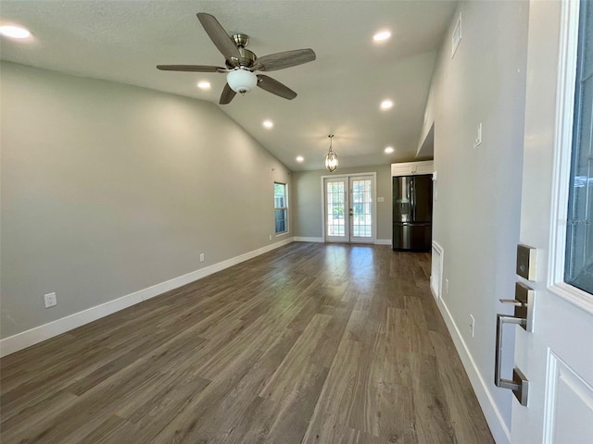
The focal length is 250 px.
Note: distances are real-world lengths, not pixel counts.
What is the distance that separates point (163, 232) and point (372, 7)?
11.3 ft

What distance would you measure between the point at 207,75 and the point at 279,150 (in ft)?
10.6

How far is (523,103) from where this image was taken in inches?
40.8

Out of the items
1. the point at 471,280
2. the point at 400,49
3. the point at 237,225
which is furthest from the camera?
the point at 237,225

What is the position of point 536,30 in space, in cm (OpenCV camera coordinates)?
(58, -46, 59)

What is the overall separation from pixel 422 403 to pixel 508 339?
660 millimetres

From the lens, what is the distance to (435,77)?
9.91ft

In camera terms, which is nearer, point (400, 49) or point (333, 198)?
point (400, 49)

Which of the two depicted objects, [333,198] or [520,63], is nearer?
[520,63]

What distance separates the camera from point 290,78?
3340 mm

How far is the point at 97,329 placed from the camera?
8.13 feet

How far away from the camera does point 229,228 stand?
4777mm

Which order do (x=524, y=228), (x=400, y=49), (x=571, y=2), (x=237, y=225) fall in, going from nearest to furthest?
(x=571, y=2) → (x=524, y=228) → (x=400, y=49) → (x=237, y=225)

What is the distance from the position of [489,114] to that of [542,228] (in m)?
1.14

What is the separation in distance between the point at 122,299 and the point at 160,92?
2.76m

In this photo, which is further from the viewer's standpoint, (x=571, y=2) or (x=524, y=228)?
(x=524, y=228)

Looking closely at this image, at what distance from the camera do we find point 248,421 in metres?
1.39

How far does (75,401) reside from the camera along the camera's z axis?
1.58m

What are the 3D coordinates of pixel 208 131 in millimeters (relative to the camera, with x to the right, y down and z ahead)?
(-1511, -1543, 4215)

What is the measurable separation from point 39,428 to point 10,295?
137 cm

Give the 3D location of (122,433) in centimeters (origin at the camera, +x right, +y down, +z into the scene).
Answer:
(-94, 115, 134)

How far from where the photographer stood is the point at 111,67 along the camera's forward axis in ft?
8.28

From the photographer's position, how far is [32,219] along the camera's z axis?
2.26m
